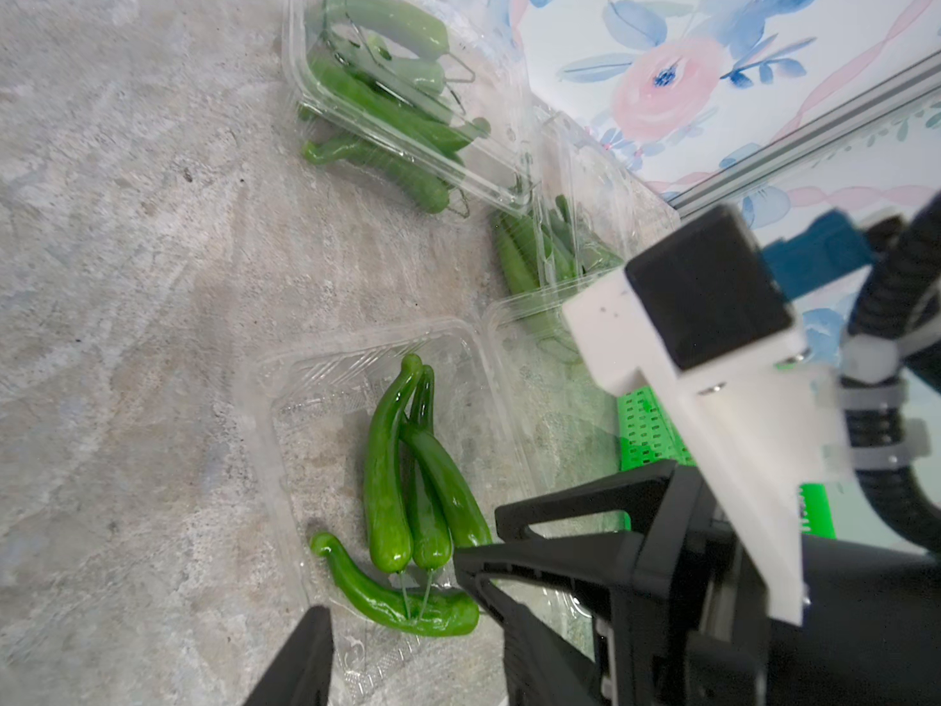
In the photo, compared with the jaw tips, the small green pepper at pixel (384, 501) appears higher.
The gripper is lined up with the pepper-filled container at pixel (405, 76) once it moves 8 millimeters left and 123 millimeters up.
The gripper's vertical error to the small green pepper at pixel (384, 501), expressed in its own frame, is 59 millimeters down.
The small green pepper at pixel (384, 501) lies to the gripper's left.
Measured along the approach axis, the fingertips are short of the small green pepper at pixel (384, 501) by 101 millimeters.
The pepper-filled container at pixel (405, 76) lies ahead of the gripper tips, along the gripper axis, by 252 millimeters.
